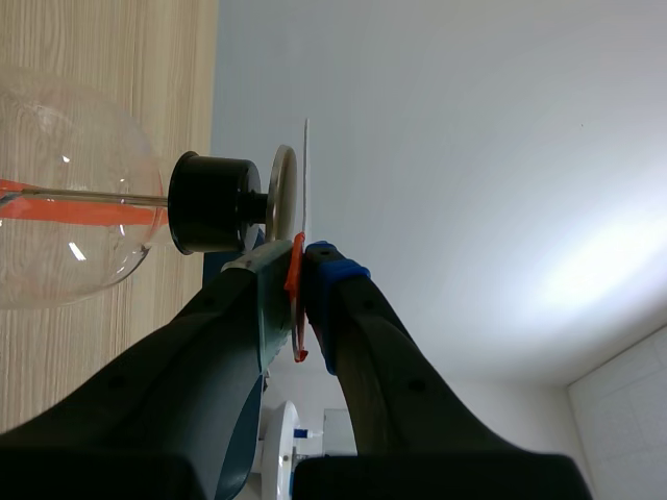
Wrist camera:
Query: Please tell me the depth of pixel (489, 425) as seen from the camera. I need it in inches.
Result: 108.6 in
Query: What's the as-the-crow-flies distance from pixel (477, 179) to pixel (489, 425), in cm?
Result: 207.7 cm
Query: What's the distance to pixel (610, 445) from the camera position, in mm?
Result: 2434 mm
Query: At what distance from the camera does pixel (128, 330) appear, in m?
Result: 0.339 m
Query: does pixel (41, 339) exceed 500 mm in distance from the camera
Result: no
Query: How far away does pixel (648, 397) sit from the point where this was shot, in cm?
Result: 217.4 cm
